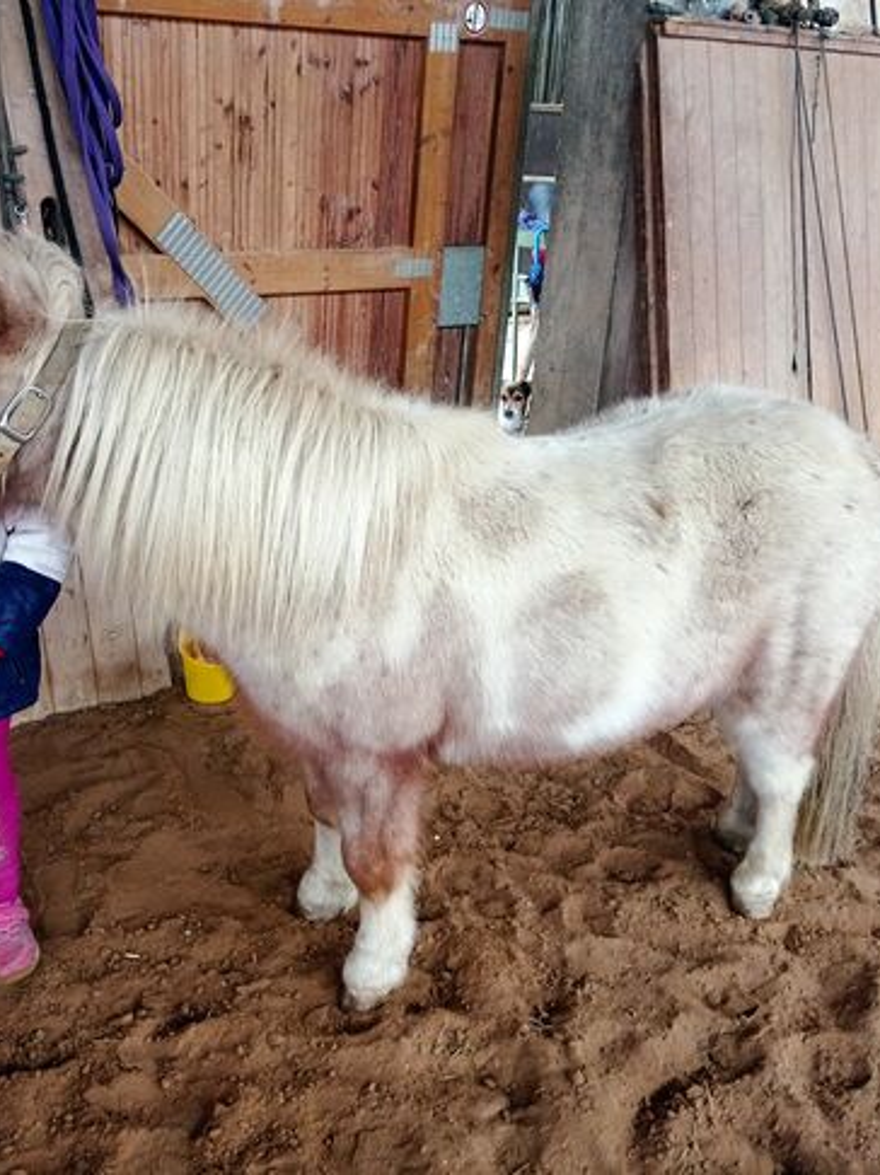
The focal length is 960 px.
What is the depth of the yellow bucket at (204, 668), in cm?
322.3
